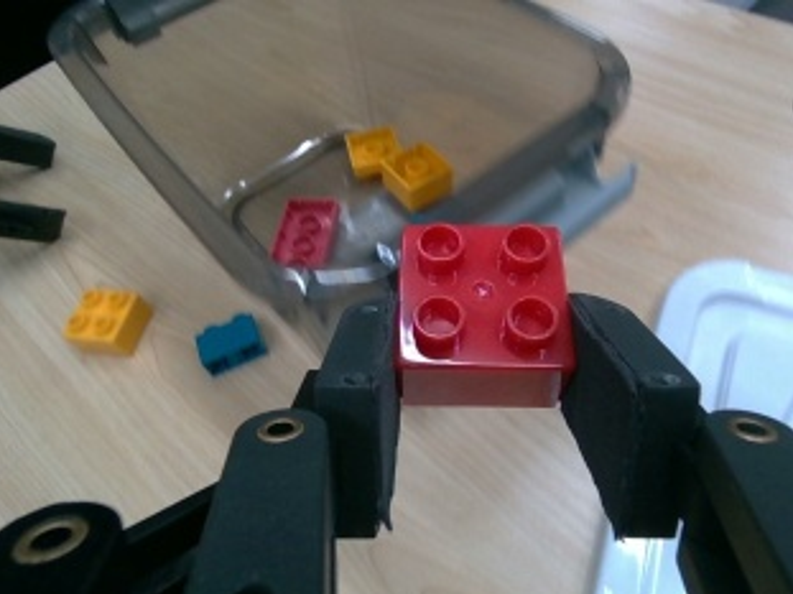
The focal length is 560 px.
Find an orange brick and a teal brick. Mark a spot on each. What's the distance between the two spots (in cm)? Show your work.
Orange brick: at (108, 317), depth ≈ 29.2 cm
Teal brick: at (230, 342), depth ≈ 28.4 cm
Offset in the image plane ≈ 6.9 cm
Depth offset = 29.2 - 28.4 = 0.8 cm
Total distance = √(offset in the image plane² + depth offset²) = √(6.9² + 0.8²) = 6.9 cm
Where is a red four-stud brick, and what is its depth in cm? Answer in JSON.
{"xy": [485, 312], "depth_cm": 9.1}
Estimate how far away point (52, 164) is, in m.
0.406
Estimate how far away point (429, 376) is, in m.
0.089
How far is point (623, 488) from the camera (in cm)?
7.3
